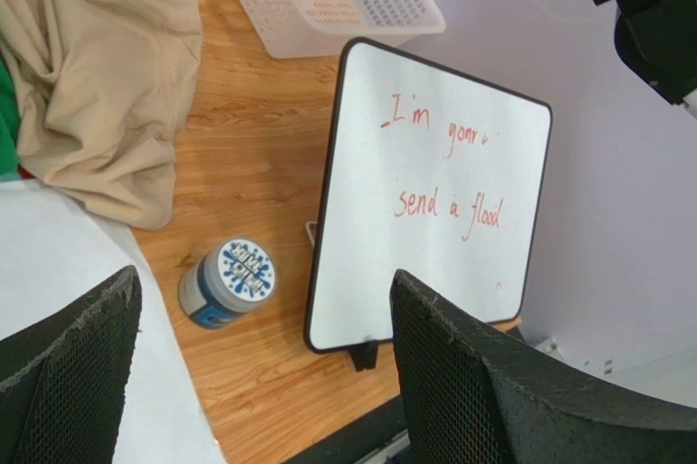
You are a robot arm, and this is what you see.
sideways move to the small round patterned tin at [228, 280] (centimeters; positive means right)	-3.4
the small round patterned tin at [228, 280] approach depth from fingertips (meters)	0.189
